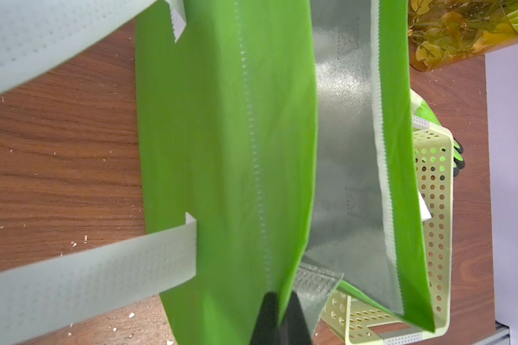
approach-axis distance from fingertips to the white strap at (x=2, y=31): 2 cm
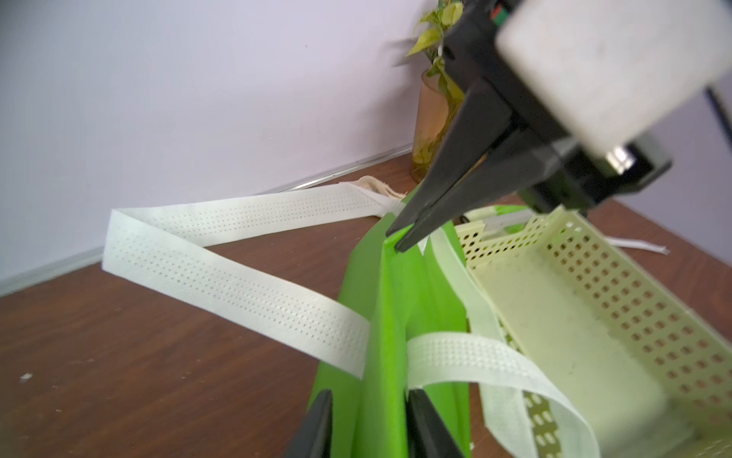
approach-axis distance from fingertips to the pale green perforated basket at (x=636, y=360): 16 cm
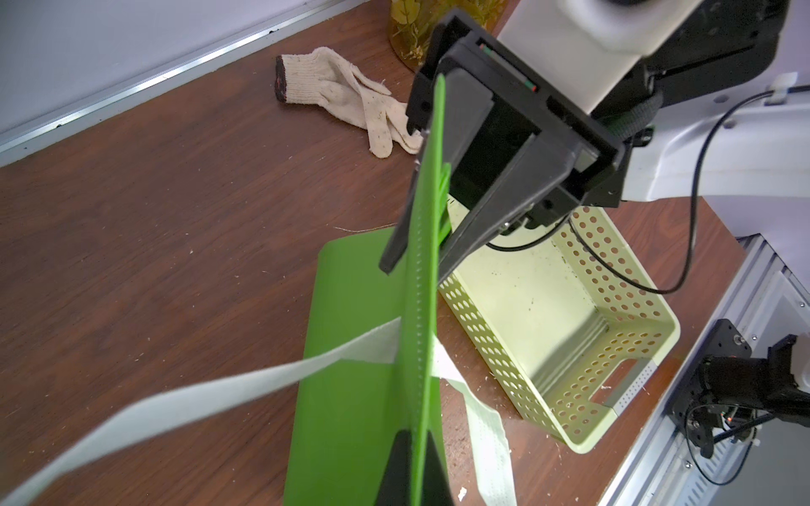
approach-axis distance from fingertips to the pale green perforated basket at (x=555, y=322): 26 cm
